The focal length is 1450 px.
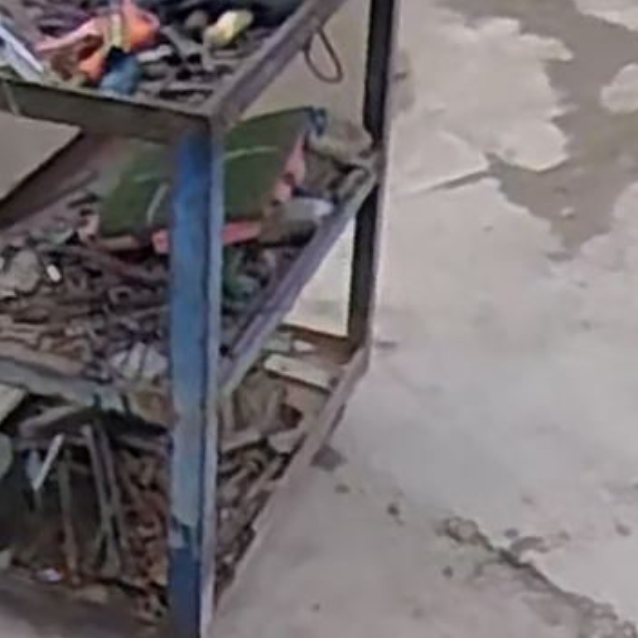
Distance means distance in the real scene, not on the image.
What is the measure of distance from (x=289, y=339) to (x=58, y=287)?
1.599 ft

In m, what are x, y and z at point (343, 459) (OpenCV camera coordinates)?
(0.034, 0.196, 2.026)

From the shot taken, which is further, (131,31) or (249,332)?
(249,332)

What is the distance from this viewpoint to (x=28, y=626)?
5.529ft

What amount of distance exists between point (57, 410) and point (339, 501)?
418 millimetres

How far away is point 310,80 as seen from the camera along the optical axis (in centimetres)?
201.3

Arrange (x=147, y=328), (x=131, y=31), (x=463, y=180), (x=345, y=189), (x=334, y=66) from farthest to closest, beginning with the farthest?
(x=463, y=180) → (x=334, y=66) → (x=345, y=189) → (x=147, y=328) → (x=131, y=31)

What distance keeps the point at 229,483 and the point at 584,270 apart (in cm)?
97.4

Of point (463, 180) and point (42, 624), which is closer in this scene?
point (42, 624)

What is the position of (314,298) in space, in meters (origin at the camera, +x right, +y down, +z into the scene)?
(-0.008, -0.032, 2.305)

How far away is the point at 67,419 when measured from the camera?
1807mm

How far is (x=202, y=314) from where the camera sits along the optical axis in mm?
1376

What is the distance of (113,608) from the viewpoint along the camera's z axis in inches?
64.13

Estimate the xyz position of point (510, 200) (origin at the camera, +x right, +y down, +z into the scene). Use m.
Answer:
(0.365, -0.226, 2.845)

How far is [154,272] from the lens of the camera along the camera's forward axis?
1625 millimetres

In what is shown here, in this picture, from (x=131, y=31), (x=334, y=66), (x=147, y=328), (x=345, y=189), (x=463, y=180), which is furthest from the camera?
(x=463, y=180)

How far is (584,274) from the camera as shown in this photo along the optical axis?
256.5 cm

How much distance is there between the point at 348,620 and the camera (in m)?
1.731

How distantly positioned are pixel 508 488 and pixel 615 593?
9.01 inches

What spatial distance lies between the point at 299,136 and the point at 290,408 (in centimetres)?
36.4

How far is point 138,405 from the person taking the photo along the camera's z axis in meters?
1.417

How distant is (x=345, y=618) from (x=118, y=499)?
0.315 meters

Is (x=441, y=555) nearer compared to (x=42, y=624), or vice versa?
(x=42, y=624)
